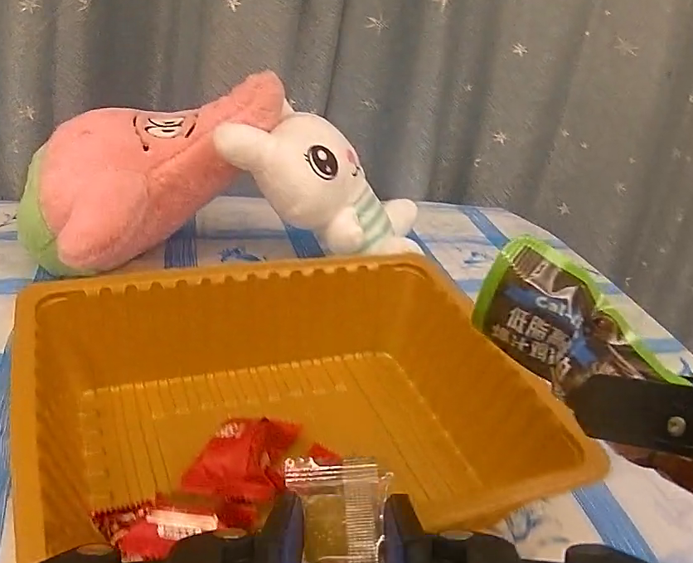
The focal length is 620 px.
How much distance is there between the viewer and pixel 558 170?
86.4 centimetres

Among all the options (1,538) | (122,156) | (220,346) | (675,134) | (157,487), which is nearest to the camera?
(1,538)

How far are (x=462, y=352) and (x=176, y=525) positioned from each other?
209mm

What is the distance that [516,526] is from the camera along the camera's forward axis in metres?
0.32

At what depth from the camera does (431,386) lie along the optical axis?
396 millimetres

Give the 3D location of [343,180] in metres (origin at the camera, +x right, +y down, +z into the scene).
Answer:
(-0.002, -0.080, 0.485)

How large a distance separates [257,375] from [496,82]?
0.58m

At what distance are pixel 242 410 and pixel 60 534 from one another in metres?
0.16

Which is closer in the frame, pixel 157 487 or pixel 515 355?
pixel 515 355

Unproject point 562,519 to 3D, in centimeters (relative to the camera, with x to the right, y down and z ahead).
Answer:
(12.6, 13.5, 32.2)

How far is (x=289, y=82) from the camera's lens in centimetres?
67.5

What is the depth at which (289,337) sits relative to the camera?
40.2cm

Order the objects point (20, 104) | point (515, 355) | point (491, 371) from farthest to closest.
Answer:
point (20, 104), point (491, 371), point (515, 355)

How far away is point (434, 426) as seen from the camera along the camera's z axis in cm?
37.9

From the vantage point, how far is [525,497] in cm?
25.4

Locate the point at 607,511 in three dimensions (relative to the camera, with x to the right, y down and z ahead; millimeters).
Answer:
(159, 135, 332)

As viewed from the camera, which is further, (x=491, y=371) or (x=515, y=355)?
(x=491, y=371)

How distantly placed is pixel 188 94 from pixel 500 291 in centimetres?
56.5

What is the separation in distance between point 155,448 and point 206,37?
1.509 feet

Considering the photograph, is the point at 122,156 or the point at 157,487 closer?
the point at 157,487

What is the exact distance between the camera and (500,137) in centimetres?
82.4

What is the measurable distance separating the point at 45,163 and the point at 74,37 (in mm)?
266

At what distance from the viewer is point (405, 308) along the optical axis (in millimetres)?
424
